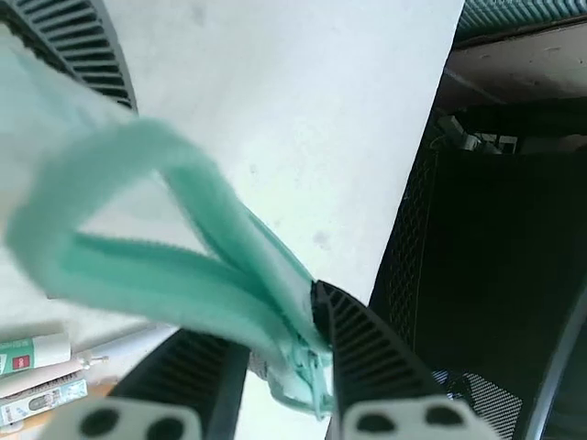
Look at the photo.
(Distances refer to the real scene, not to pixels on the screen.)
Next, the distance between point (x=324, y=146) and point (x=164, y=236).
16.9 cm.
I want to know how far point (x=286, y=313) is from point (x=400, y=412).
4.5 cm.
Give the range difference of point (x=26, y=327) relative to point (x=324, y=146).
-12.2 cm.
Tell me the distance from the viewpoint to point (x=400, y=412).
7.9 cm.
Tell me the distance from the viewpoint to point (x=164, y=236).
31.4 cm.
